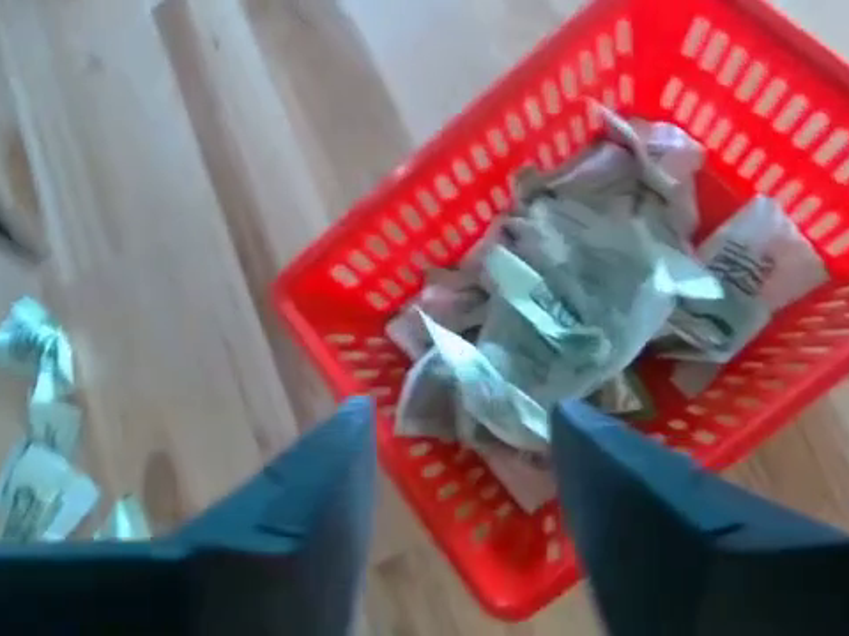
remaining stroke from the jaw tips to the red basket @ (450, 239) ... 9.8 cm
